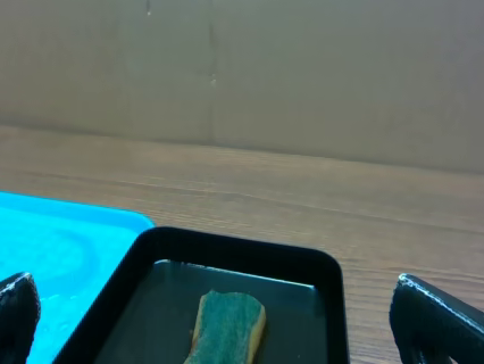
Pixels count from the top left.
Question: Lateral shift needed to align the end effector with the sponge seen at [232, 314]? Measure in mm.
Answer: 14 mm to the right

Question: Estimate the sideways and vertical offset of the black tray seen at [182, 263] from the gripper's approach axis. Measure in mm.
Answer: 32 mm to the left, 178 mm down

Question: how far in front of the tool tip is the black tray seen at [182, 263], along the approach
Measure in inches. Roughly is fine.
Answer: ~9 in

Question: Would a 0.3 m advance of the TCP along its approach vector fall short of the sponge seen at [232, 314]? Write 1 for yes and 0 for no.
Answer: 0

